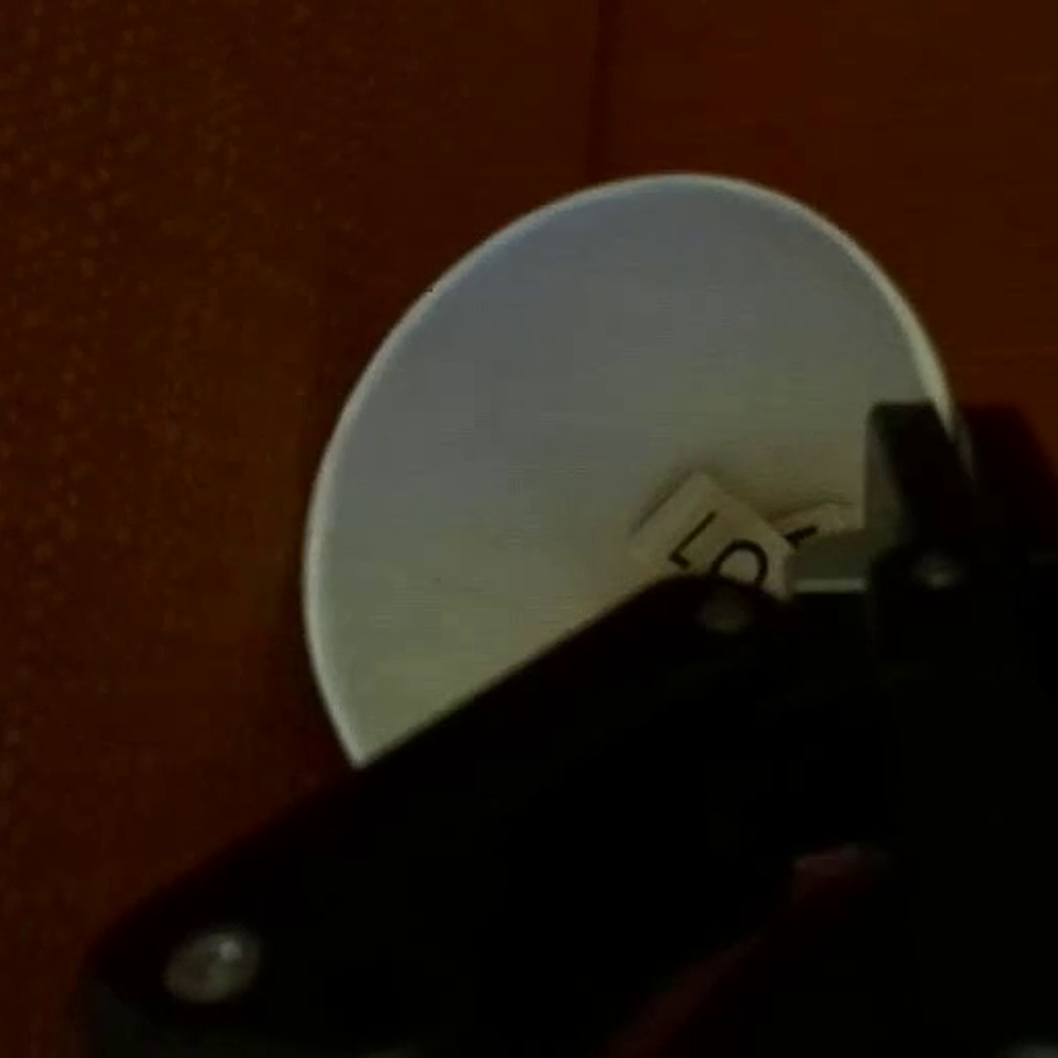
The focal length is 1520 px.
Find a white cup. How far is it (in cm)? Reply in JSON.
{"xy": [667, 336], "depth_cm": 18.8}
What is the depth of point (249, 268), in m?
0.184
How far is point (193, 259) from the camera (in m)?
0.173
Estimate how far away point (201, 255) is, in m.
0.175
